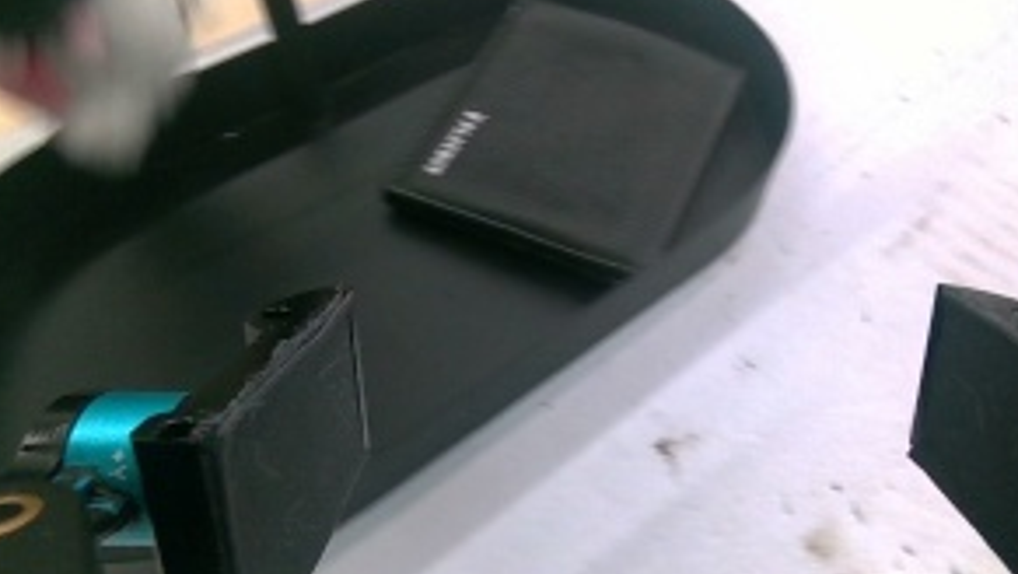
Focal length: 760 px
the wallet at 575,127 width across (millimeters): 90
